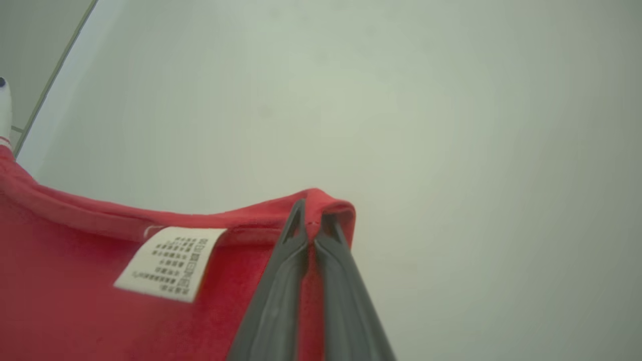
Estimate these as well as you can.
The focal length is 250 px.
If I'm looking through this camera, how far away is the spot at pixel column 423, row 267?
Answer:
Maybe 536 mm.
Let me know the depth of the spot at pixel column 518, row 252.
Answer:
That's 492 mm.
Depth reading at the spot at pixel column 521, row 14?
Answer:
542 mm or so.
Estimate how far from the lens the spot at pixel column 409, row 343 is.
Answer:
517 mm.
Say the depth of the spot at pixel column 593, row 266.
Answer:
About 441 mm from the camera.
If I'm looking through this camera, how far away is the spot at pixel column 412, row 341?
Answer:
Around 517 mm.
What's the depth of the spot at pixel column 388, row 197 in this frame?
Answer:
565 mm from the camera.
